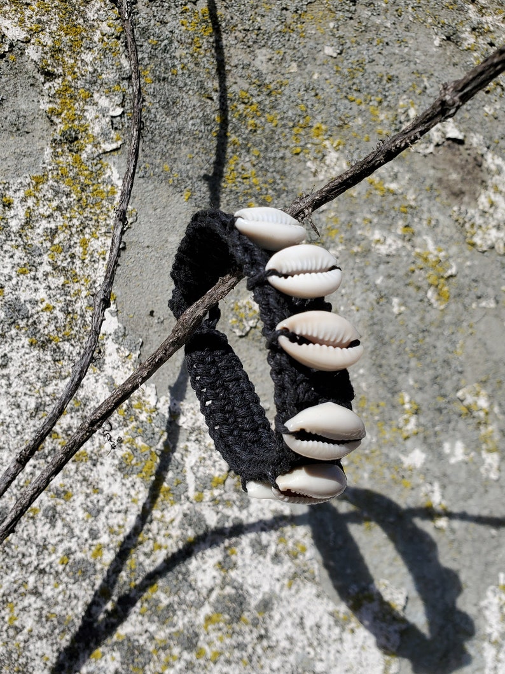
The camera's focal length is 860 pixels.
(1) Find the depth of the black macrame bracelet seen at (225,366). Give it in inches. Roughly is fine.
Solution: about 8in
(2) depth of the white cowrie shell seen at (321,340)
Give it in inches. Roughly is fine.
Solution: about 7in
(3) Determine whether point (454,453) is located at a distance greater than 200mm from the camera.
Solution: yep
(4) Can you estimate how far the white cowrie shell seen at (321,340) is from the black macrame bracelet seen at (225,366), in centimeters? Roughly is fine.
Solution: about 5cm
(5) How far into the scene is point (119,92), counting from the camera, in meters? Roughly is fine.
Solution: about 0.24m
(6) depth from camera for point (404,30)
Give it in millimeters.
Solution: about 257mm
